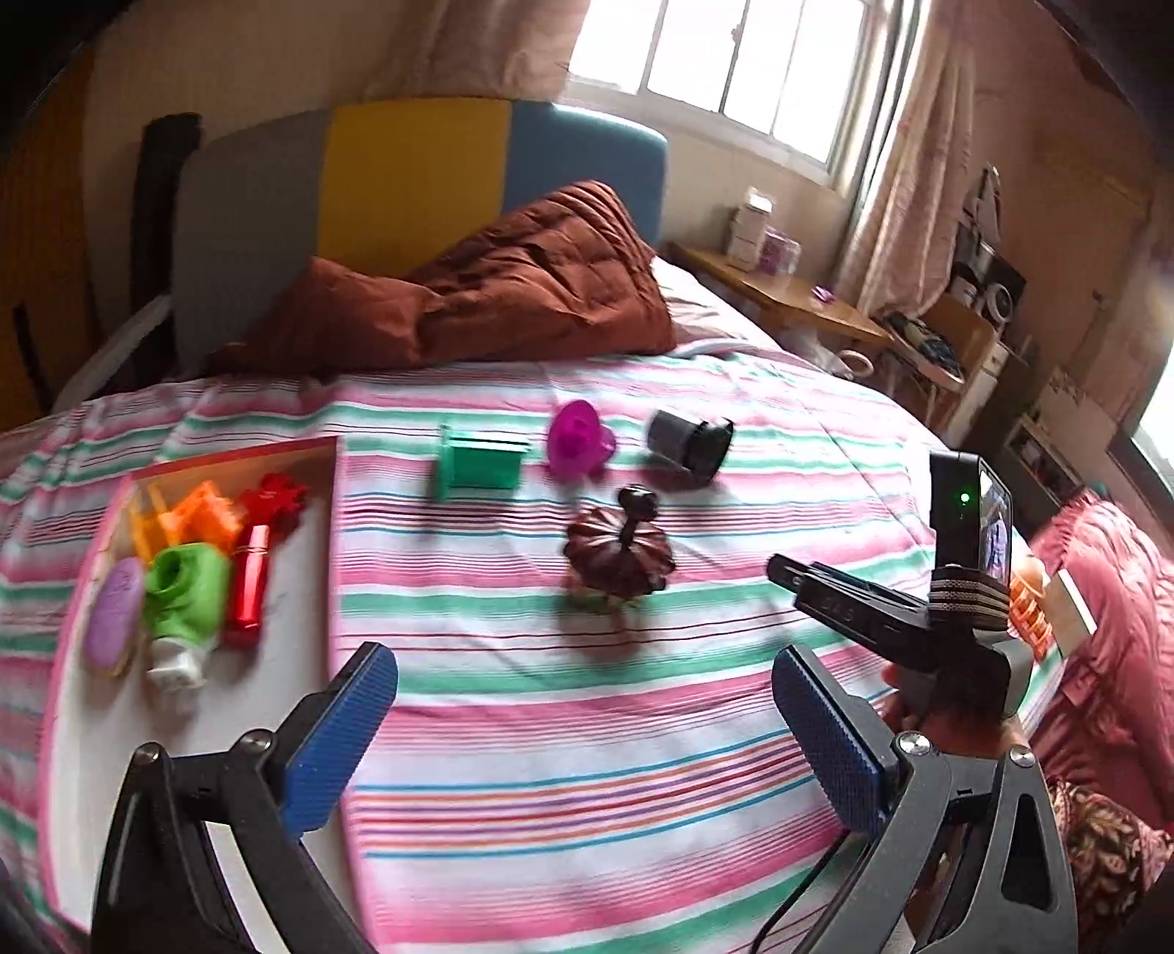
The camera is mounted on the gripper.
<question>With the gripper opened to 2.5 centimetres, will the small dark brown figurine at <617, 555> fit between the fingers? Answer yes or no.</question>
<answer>No</answer>
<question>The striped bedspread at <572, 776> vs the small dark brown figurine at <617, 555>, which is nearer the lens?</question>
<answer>It's the striped bedspread.</answer>
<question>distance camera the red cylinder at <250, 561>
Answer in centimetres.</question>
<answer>Looks like 19.0 centimetres.</answer>
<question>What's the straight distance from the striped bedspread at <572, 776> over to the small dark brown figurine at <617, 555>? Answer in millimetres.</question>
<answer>I'd say 115 millimetres.</answer>
